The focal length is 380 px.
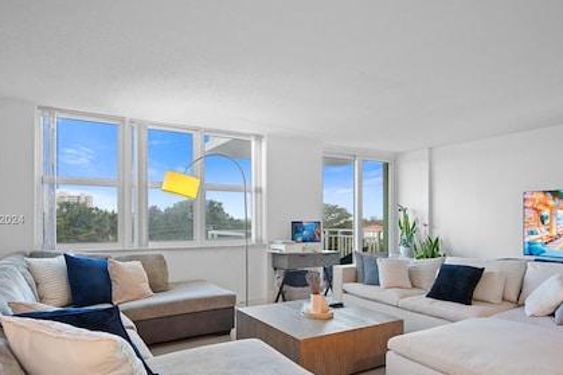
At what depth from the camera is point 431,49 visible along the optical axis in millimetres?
2746

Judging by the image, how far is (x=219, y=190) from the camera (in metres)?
5.22

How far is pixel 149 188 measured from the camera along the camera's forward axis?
15.5 feet

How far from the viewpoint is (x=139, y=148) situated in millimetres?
4676

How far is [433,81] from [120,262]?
333cm

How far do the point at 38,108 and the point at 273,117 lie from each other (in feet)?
8.31

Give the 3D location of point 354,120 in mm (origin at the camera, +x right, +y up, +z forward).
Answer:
(880, 794, 4697)

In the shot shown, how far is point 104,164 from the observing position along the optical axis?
455cm

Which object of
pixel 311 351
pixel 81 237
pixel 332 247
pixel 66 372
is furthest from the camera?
pixel 332 247

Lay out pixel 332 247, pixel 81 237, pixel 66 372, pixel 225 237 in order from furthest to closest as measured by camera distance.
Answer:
pixel 332 247, pixel 225 237, pixel 81 237, pixel 66 372

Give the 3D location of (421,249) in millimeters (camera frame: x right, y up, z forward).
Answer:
(2313, -1039, 6228)

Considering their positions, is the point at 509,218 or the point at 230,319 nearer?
the point at 230,319

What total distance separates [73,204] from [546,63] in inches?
186

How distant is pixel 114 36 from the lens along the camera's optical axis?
8.50 ft

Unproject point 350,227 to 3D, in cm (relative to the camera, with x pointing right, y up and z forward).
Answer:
(120, -72, 662)

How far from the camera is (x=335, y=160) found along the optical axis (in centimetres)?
669

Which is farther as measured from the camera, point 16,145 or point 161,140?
point 161,140

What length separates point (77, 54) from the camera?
2859 mm

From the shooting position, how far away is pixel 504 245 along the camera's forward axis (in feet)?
17.2

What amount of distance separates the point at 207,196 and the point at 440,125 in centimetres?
314

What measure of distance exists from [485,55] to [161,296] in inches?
133

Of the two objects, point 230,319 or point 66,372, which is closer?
point 66,372

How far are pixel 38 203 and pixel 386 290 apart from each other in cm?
377
